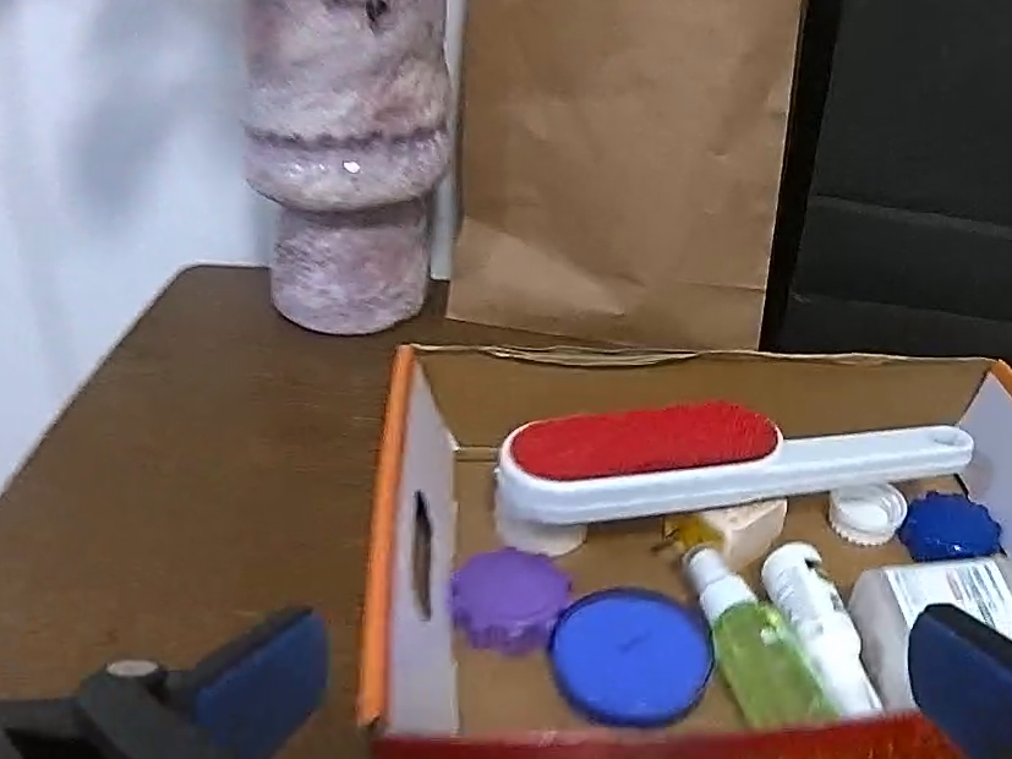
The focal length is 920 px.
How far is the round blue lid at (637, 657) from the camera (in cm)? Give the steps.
Actual size ≈ 6.7 cm
Edges: (550, 657), (711, 657)
Size in pixels = 711 - 550 = 161 px
Distance = focal length * actual size / size in pixels = 920 * 6.7 / 161 = 38.3 cm
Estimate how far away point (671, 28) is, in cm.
51.2
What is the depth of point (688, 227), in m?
0.557
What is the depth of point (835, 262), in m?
0.537
